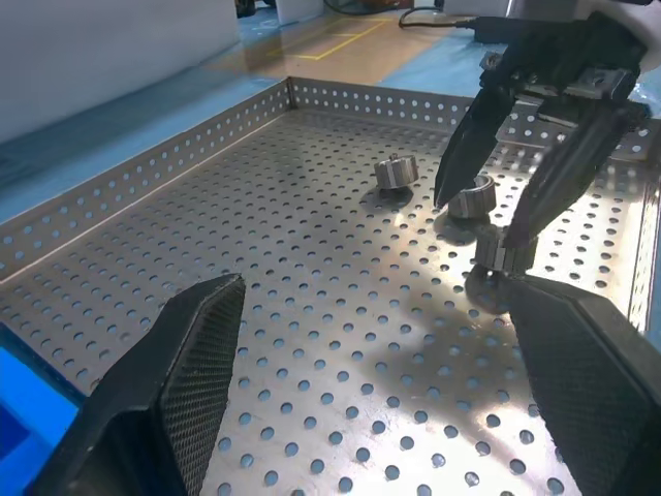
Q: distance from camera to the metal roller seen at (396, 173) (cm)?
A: 33.8 centimetres
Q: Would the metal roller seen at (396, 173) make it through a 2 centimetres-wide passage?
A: no
